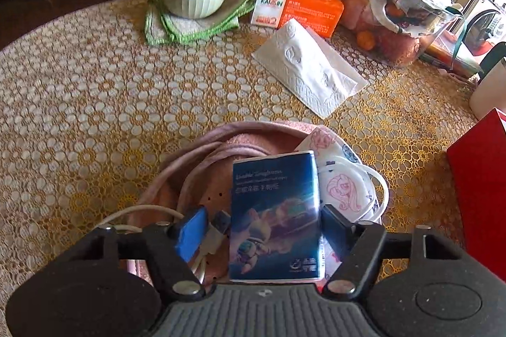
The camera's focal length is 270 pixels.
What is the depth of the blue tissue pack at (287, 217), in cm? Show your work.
Actual size ≈ 4.8 cm
Endpoints: (230, 217), (320, 217)
Size in the image = 320 - 230 = 90 px
Distance from the camera = focal length · actual size / size in the image = 270 · 4.8 / 90 = 14.4 cm
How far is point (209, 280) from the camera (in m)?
0.154
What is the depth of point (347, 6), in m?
0.374
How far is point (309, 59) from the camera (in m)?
0.316
